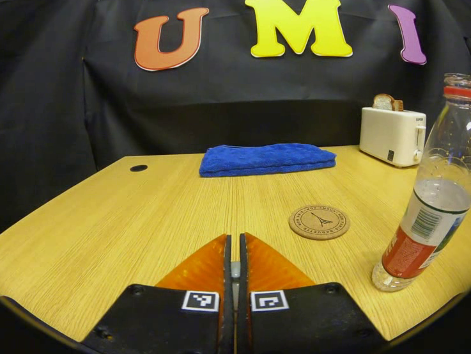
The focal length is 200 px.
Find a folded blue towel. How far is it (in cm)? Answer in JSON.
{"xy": [267, 159], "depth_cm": 47.7}
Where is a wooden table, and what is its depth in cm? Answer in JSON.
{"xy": [119, 220], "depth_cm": 27.6}
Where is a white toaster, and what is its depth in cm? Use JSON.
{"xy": [393, 136], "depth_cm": 40.5}
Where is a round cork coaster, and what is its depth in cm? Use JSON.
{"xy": [319, 222], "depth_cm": 25.6}
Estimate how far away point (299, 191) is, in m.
0.361
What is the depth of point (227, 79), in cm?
59.7
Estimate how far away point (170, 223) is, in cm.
28.1
